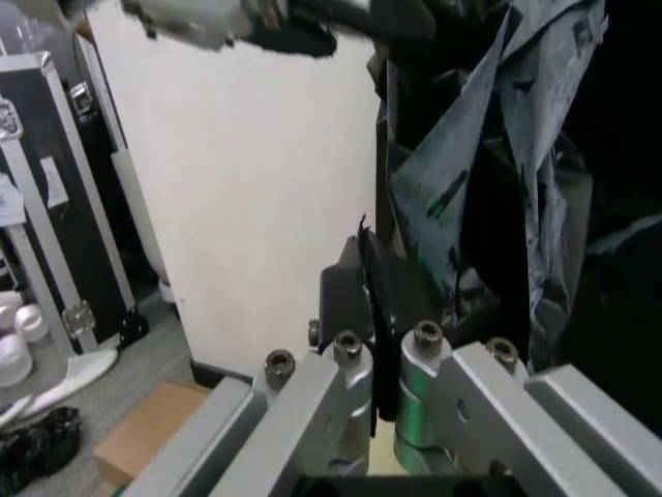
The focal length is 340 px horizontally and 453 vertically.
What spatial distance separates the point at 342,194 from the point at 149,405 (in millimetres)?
621

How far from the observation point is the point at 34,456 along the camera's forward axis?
2.513 ft

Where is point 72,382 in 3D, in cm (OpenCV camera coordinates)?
(-79.6, 30.4, 103.9)

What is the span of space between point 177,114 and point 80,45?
3.103 ft

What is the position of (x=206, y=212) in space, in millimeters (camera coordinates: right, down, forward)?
(-252, -61, 694)

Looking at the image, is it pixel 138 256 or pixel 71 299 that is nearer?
pixel 71 299

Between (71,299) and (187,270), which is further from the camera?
(71,299)

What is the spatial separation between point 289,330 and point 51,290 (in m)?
0.843

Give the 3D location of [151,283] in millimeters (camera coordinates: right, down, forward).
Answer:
(-836, 110, 1585)

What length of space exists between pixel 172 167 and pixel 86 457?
0.564 m

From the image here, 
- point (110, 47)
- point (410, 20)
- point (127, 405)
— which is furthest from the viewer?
point (127, 405)

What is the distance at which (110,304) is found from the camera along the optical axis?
114.3 cm

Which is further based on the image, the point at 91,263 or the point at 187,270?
the point at 91,263

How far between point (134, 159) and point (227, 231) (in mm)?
292

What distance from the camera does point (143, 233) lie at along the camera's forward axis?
47.06 inches

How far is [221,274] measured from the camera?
73.0 cm

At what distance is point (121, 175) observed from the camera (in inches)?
45.27

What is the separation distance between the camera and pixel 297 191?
0.554 meters

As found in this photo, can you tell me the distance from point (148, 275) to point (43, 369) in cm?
47.9

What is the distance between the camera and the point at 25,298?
163.3 centimetres

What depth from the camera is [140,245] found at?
1.480 m

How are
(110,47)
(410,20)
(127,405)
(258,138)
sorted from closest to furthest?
(410,20) → (258,138) → (110,47) → (127,405)

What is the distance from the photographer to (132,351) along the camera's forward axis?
45.23 inches
